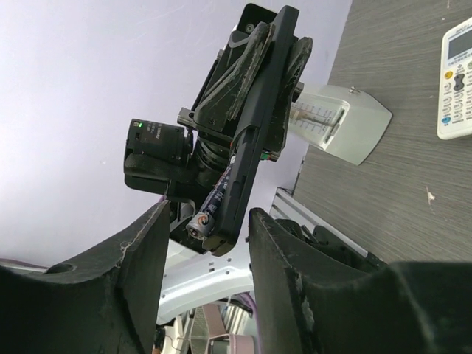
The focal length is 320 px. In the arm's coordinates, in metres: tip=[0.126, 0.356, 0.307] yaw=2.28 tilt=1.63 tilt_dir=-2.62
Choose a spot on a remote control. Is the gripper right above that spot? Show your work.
Remote control: pixel (467, 55)
Spot straight below the gripper: right of the image
Error right in the image ≈ 0.075 m, ignoring height (the point only appears left of the landing spot because of the viewpoint)
Error up in the image ≈ 0.236 m
Image right, in the arm's axes = (cos(yaw), sin(yaw)) = (cos(2.28), sin(2.28)) = (-0.651, 0.759)
Image up, in the arm's axes = (-sin(yaw), cos(yaw)) = (-0.759, -0.651)
Move = error right × image right + error up × image up = 0.075 × (-0.651, 0.759) + 0.236 × (-0.759, -0.651) = (-0.228, -0.097) m
Target = tip + move = (0.126, 0.356) + (-0.228, -0.097) = (-0.102, 0.259) m
Length of the move = √((-0.228)² + (-0.097)²) = 0.248 m
Lined up (within 0.02 m)? 0.248 ≥ 0.02, so no
